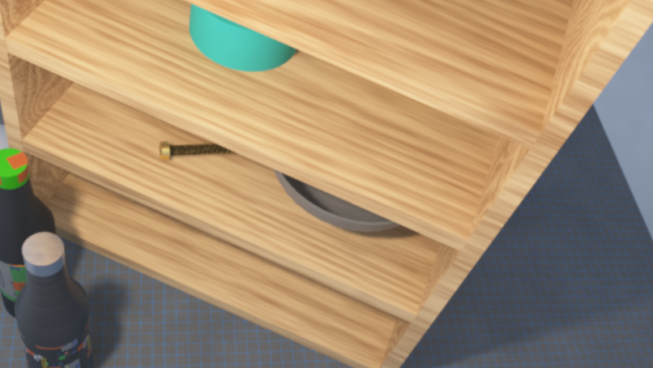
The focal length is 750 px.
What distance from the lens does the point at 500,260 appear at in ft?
3.144

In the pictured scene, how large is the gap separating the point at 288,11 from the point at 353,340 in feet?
1.410

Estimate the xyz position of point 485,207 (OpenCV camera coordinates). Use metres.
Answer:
(0.125, 0.018, 0.588)

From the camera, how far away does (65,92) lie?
775 mm

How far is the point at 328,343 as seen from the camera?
2.685 ft

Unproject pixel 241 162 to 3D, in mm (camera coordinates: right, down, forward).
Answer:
(-87, -22, 771)

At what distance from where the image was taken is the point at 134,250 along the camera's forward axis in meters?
0.835

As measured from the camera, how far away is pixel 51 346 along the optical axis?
0.647 meters

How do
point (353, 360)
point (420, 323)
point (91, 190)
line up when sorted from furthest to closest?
point (91, 190) → point (353, 360) → point (420, 323)

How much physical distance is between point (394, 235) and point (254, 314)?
7.27 inches

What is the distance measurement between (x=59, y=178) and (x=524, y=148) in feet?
1.806

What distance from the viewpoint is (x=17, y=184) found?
2.033 ft

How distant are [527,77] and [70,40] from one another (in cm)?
37.9

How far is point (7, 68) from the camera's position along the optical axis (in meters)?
0.653

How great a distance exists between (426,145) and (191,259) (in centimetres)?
32.7

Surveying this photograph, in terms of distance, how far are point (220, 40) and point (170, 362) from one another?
1.146ft

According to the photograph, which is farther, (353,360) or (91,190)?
(91,190)

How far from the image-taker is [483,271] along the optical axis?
94.2cm

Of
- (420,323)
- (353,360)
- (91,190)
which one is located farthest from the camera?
(91,190)

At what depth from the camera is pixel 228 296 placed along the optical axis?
2.711 feet

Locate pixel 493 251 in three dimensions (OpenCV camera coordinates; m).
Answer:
(0.216, 0.088, 0.965)
